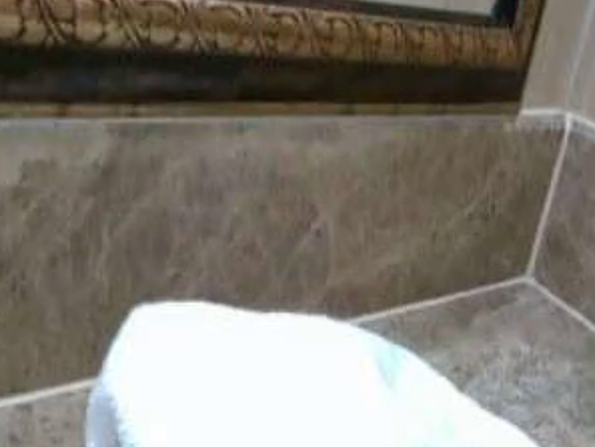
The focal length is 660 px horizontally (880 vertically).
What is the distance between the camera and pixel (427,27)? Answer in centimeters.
It's 43.5 cm away.

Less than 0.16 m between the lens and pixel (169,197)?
No

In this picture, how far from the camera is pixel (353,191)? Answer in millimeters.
That's 454 mm.

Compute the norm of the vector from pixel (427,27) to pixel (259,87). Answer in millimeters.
Around 123 mm.

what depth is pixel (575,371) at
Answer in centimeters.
The depth is 50.3 cm.

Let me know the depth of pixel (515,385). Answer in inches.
About 18.6 in from the camera.

